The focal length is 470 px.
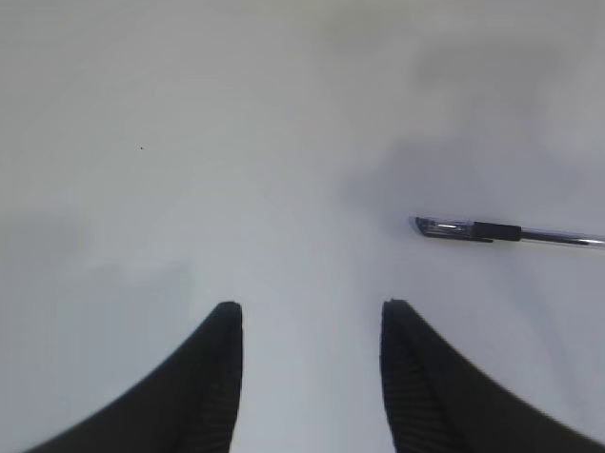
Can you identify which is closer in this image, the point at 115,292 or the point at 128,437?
the point at 128,437

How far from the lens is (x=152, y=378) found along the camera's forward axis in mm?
84

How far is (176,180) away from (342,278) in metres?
0.144

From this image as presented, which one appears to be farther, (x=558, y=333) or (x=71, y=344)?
(x=71, y=344)

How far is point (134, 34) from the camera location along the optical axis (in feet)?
1.271

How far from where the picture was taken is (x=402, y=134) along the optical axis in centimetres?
34.5

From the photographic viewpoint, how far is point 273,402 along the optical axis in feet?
1.010

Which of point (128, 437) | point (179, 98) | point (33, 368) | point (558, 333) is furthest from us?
point (179, 98)

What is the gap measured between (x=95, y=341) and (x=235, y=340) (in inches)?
10.12

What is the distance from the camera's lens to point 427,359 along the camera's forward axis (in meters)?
0.089

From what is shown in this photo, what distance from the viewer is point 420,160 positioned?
1.111ft

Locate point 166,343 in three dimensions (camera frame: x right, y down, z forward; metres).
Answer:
(-0.093, 0.079, 0.323)

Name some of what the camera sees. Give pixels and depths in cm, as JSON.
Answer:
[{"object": "pen", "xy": [512, 232], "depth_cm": 31.5}]

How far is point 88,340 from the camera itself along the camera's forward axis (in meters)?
0.329

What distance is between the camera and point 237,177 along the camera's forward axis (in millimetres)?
349

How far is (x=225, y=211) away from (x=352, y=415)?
16.3 cm

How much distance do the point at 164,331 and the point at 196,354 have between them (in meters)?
0.251

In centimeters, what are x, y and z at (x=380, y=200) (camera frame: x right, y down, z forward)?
(5.6, -1.9, 33.4)
